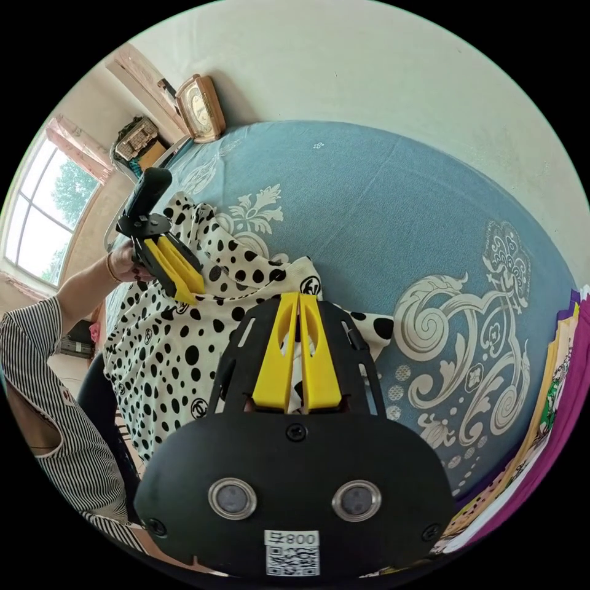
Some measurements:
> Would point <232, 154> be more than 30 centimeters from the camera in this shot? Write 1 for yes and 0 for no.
1
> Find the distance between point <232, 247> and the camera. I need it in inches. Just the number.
12.6
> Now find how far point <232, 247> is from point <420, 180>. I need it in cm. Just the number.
39.8
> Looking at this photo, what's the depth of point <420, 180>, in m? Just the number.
0.234
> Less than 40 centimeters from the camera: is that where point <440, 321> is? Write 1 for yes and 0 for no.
1
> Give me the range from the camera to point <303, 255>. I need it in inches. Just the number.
10.8
